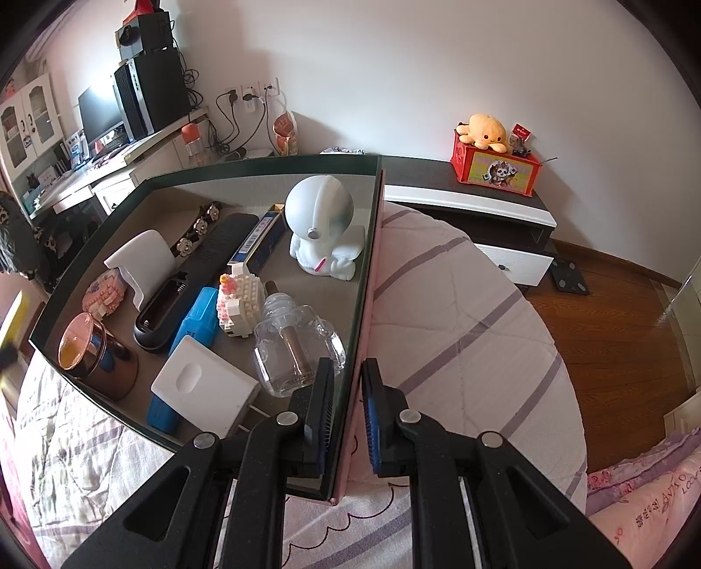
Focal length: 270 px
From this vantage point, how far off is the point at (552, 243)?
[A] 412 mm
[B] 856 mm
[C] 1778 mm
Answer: [B]
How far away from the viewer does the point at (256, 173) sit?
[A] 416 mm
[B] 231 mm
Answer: [B]
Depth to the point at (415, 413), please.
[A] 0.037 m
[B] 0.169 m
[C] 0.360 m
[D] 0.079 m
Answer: [D]
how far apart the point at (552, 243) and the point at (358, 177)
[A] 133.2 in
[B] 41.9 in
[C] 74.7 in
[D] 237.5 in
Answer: [B]
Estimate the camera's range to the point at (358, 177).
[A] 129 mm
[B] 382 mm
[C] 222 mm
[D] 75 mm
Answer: [C]
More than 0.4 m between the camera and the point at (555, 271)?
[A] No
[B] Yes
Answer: [B]
